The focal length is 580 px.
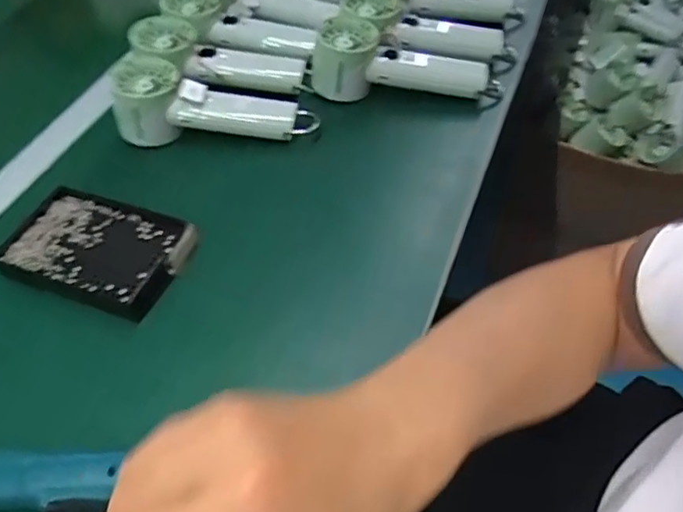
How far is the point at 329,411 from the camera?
260mm

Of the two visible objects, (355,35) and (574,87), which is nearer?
(355,35)

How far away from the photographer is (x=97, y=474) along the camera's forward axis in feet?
1.10

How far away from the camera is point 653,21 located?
1146 millimetres

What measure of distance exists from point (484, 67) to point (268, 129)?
0.754ft

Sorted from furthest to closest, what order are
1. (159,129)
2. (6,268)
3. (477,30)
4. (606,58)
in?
(606,58) → (477,30) → (159,129) → (6,268)

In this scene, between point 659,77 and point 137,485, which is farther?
point 659,77

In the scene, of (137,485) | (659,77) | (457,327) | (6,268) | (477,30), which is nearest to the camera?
(137,485)

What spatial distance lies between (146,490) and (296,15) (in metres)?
0.64

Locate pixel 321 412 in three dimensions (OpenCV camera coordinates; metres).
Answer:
(-0.009, 0.070, 0.258)

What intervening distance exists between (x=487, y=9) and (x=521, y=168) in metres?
0.35

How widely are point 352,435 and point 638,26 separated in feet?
3.79

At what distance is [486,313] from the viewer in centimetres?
37.1

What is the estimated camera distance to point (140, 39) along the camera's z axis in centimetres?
59.9

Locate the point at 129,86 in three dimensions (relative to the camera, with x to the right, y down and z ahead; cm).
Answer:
(-20.2, -16.2, 55.3)

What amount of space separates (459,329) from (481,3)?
494 millimetres

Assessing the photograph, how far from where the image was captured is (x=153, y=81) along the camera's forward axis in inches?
21.77

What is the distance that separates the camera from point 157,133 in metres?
0.57

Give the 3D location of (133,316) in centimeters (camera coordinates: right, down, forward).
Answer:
(-16.0, 4.7, 44.7)

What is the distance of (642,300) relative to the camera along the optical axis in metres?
0.35

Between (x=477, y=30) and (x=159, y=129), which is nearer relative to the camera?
(x=159, y=129)

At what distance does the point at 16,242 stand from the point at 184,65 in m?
0.24

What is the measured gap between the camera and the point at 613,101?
1028mm
